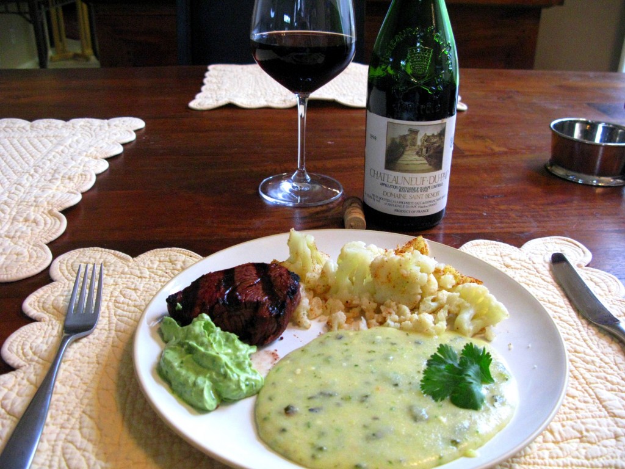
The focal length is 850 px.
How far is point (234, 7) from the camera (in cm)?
142.4
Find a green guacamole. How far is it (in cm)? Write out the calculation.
Pixel: (207, 364)
Opposite edges: (160, 333), (256, 392)
Apparent span = √((256 − 160)² + (392 − 333)²) = 113 px
Physical span ≈ 7.4 cm
Distance = focal length × physical span ÷ apparent span = 850 × 7.4 ÷ 113 = 55.7 cm
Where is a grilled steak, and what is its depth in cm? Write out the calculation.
Pixel: (242, 300)
Opposite edges: (166, 303), (299, 297)
Apparent span = √((299 − 166)² + (303 − 297)²) = 133 px
Physical span ≈ 9.5 cm
Distance = focal length × physical span ÷ apparent span = 850 × 9.5 ÷ 133 = 60.7 cm
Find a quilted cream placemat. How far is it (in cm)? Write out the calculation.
Pixel: (275, 94)
Opposite edges: (202, 88), (466, 105)
Apparent span = √((466 − 202)² + (105 − 88)²) = 265 px
Physical span ≈ 37.7 cm
Distance = focal length × physical span ÷ apparent span = 850 × 37.7 ÷ 265 = 120.9 cm
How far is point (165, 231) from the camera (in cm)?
78.4
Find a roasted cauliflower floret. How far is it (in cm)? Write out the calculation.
Pixel: (403, 278)
Opposite edges: (372, 279), (433, 277)
Apparent span = √((433 − 372)² + (279 − 277)²) = 61 px
Physical span ≈ 4.6 cm
Distance = focal length × physical span ÷ apparent span = 850 × 4.6 ÷ 61 = 64.1 cm
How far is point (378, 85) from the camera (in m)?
0.777
